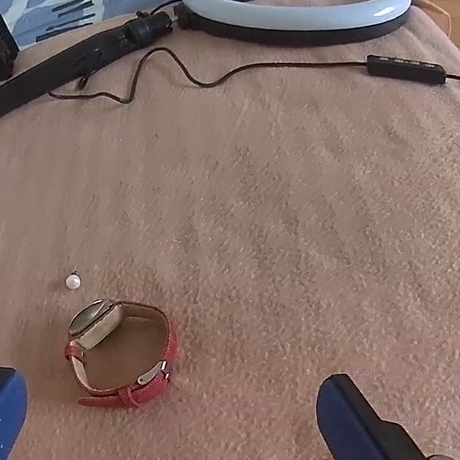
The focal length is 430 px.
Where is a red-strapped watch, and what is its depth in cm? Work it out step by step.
Pixel: (101, 317)
Endpoints: (65, 352), (176, 354)
Size in pixels = √((176 − 65)² + (354 − 352)²) = 111 px
Actual size ≈ 5.9 cm
Distance from the camera = focal length × actual size ÷ size in pixels = 430 × 5.9 ÷ 111 = 22.9 cm
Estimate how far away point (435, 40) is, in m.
0.324
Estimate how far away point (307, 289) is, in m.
0.228
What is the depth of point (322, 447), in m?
0.184
